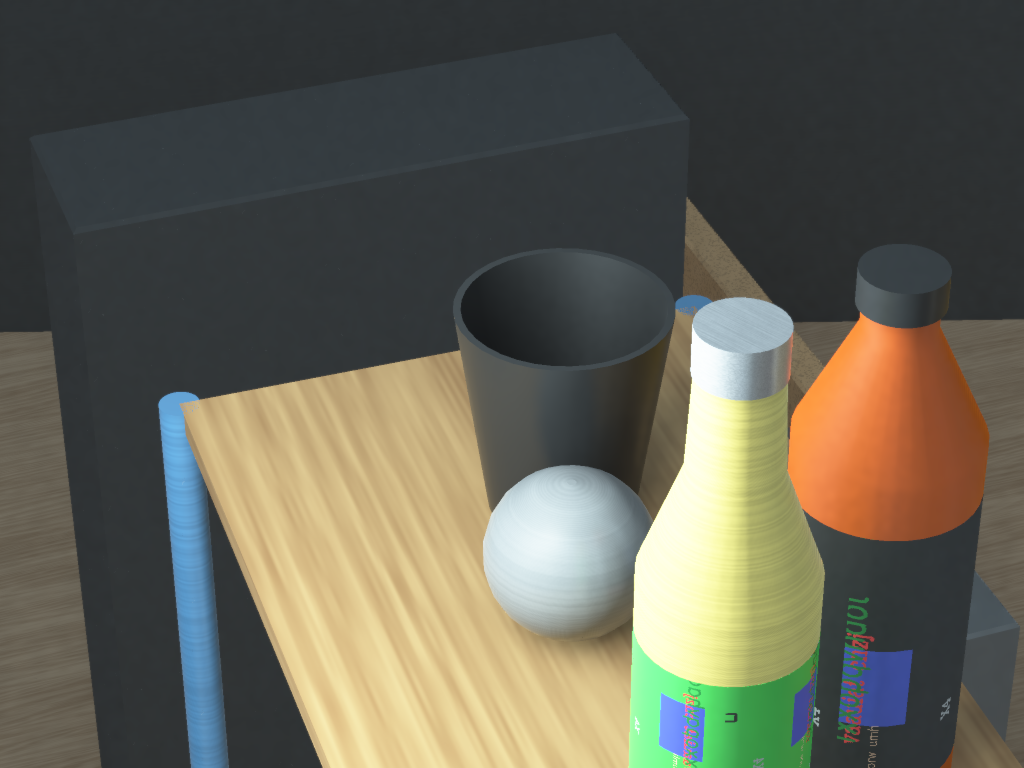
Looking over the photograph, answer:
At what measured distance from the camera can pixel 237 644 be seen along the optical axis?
282.9cm

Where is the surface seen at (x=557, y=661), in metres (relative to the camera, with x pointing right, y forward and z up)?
(0.017, 1.069, -0.105)

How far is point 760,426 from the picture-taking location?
0.84m

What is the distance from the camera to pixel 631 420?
43.12 inches

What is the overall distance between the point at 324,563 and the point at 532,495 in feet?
0.36

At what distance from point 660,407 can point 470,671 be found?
0.19 meters

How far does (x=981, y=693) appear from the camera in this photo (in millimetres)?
2978

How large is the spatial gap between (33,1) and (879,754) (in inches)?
110.61

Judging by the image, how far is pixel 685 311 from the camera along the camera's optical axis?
126.6cm

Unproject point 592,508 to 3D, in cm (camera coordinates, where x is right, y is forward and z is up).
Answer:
(3.0, 104.3, -4.6)

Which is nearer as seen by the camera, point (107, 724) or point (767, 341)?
point (767, 341)

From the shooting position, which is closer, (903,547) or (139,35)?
(903,547)

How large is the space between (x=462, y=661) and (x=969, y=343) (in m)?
2.89

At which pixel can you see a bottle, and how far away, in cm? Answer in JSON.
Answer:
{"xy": [729, 568], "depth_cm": 86.4}

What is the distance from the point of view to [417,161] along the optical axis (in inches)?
102.34

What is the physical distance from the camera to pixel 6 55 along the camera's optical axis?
366.2 cm

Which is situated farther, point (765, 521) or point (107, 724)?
point (107, 724)

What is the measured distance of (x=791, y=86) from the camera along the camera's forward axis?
3711mm
